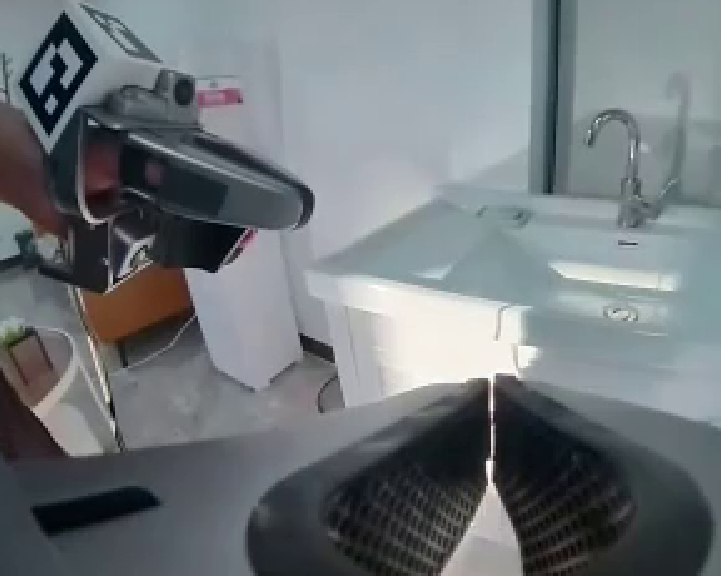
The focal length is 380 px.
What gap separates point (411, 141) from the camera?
962 mm

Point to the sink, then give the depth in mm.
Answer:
[624, 271], 655 mm

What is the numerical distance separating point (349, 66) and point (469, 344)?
86.7cm

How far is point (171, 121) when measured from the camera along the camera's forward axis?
23.6cm

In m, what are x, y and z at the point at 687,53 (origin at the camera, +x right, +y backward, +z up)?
(0.724, -0.528, 0.518)

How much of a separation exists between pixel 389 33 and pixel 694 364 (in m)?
1.001

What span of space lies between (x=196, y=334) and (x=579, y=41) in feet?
6.499

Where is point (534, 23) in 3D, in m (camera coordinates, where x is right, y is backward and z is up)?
(0.353, -0.635, 0.580)

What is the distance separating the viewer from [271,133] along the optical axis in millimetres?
1315

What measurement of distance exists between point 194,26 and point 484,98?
4.627ft

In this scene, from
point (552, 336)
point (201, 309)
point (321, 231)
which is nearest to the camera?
point (552, 336)

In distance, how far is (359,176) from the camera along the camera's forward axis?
1.132m

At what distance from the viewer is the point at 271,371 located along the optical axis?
62.96 inches

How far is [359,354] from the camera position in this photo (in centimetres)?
71.5

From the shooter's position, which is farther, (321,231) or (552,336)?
(321,231)

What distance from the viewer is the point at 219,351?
5.275ft

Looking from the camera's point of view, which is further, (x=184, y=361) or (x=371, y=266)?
(x=184, y=361)

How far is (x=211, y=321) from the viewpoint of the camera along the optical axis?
1540mm
